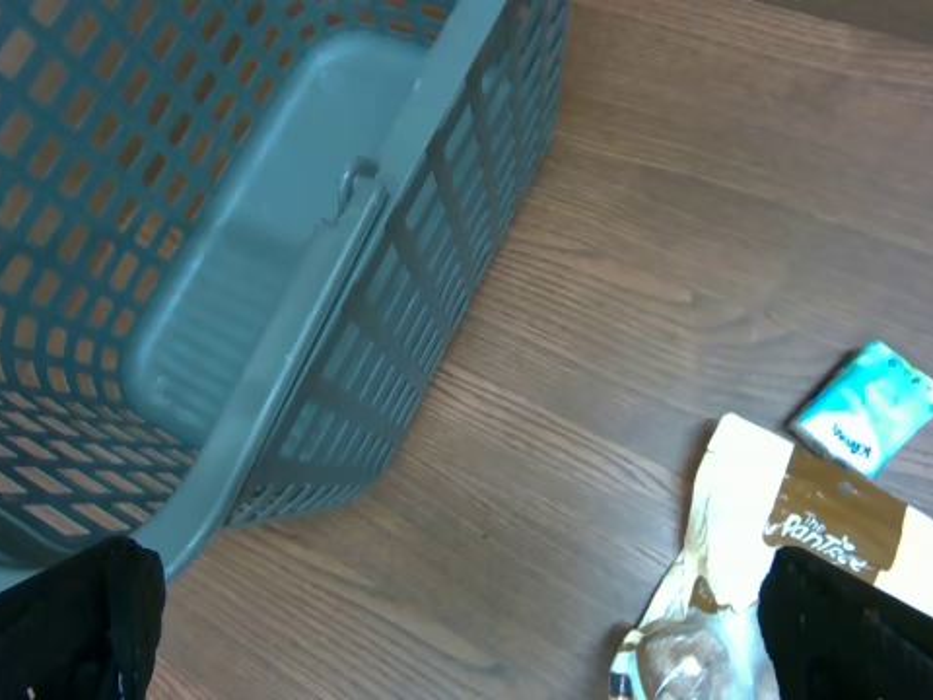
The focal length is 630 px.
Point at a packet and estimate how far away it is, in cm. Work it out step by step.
Position in the image: (873, 407)
Endpoints: (823, 456), (910, 364)
Apparent span = sqrt((910 - 823)^2 + (456 - 364)^2) = 127 px
Real span: about 7.8 cm
Depth = focal length * real span / apparent span = 630 * 7.8 / 127 = 38.7 cm
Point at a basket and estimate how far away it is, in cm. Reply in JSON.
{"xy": [164, 253], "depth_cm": 47.9}
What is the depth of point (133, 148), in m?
0.427
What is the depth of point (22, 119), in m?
0.359
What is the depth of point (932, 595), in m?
0.349
